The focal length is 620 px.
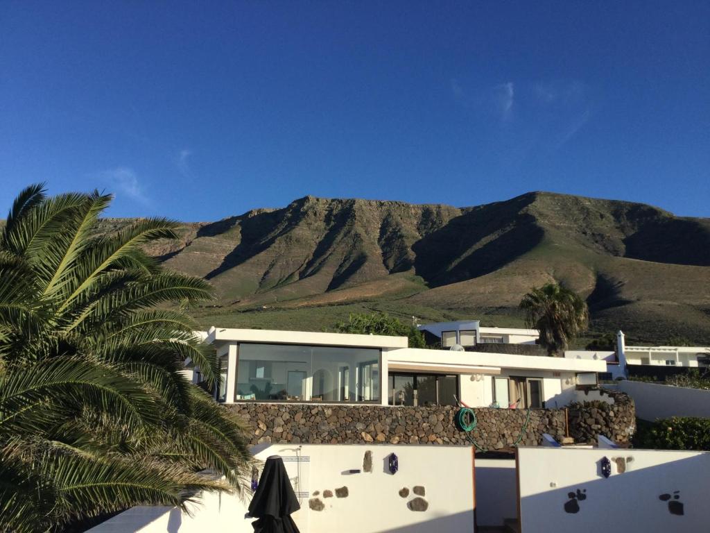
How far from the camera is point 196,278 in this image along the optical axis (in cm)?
964

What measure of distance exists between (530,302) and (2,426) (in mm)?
33129

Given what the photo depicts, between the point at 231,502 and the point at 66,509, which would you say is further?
the point at 231,502

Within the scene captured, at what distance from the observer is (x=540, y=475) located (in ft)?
38.1

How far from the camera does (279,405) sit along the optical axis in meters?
19.6

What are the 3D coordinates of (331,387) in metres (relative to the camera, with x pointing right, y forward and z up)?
(-0.75, 20.08, -3.93)

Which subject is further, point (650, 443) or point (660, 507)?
point (650, 443)

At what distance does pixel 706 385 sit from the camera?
1204 inches

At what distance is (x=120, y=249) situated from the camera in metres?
8.85

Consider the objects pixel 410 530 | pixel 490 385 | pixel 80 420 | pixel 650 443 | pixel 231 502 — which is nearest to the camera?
pixel 80 420

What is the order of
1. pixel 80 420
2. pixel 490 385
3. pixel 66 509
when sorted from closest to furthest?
pixel 66 509, pixel 80 420, pixel 490 385

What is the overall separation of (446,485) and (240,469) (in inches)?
163

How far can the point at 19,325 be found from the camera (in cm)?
652

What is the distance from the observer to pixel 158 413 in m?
6.94

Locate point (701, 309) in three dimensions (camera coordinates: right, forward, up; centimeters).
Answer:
(3960, 7069, -488)

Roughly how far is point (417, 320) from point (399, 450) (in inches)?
2303

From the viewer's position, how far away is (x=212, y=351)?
33.1ft

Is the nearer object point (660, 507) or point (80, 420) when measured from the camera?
point (80, 420)

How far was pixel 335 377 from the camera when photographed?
20188 mm

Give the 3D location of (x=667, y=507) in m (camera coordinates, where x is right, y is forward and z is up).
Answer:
(5.93, 11.74, -4.58)

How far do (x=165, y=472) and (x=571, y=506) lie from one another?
25.7ft

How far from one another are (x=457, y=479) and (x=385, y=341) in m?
8.91

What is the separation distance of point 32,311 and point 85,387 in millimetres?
952
